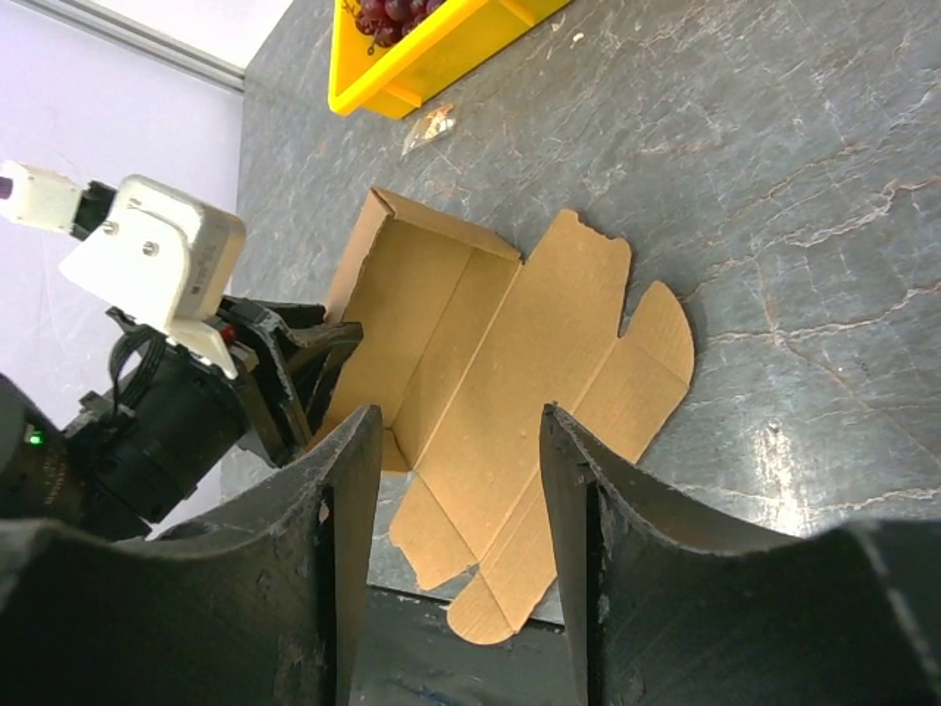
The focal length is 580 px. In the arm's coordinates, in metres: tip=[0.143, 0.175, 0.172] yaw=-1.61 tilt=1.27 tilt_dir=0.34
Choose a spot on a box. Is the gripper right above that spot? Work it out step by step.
Box: pixel (481, 337)
Going straight down, the gripper lands at: (742, 441)
Error right in the picture ≈ -0.167 m
Error up in the picture ≈ 0.079 m
Picture right, in the arm's axes = (cos(yaw), sin(yaw)) = (cos(-1.61), sin(-1.61)) = (-0.039, -0.999)
Picture up, in the arm's axes = (-sin(yaw), cos(yaw)) = (0.999, -0.039)
Move = error right × picture right + error up × picture up = -0.167 × (-0.039, -0.999) + 0.079 × (0.999, -0.039) = (0.085, 0.164) m
Target = tip + move = (0.143, 0.175) + (0.085, 0.164) = (0.228, 0.339) m
Distance to move = √(0.085² + 0.164²) = 0.185 m
Lined up (within 0.02 m)? 0.185 ≥ 0.02, so no
